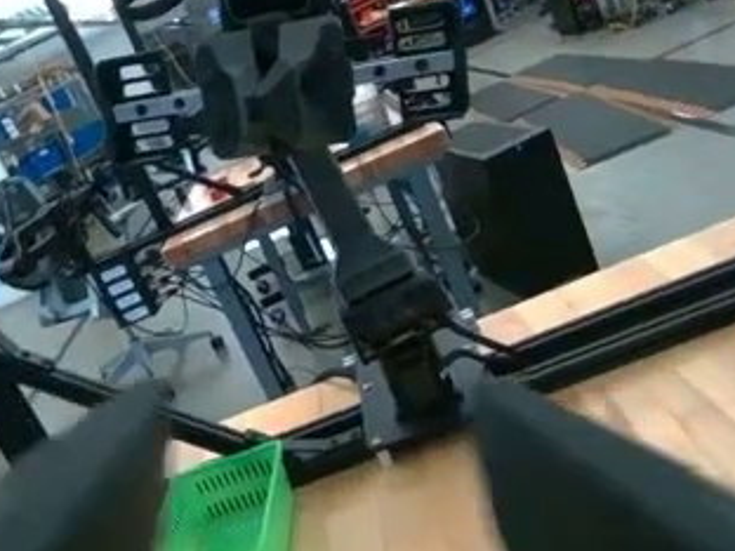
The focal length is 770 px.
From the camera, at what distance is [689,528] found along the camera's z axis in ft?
0.223

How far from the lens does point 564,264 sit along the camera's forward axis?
268.1 cm

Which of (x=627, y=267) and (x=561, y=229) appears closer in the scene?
(x=627, y=267)

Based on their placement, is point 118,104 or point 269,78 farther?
point 118,104

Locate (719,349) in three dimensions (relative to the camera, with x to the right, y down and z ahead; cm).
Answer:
(28.5, 6.1, 66.7)

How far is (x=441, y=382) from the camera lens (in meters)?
0.704

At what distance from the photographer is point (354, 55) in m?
0.396

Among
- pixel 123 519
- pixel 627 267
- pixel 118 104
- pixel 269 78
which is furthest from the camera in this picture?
pixel 627 267

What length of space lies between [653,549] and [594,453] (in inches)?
0.53

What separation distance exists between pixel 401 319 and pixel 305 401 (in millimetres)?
232

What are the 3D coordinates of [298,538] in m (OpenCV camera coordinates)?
(-0.060, 0.222, 0.640)

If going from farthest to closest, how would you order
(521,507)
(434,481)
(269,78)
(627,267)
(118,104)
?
(627,267) > (434,481) > (118,104) > (269,78) > (521,507)

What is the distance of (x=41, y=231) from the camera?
1.989 metres

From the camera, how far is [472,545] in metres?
0.562

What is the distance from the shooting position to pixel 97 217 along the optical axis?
219.3cm

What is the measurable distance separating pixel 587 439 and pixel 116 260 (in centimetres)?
215.4

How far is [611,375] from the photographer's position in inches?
27.10

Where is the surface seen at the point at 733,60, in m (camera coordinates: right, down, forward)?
(1.931, -1.153, 4.347)

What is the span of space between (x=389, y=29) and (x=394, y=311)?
29.9cm

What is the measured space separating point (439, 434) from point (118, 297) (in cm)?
165.8

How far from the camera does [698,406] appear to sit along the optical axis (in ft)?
2.008

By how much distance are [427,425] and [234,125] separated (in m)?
0.390

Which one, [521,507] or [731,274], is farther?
[731,274]
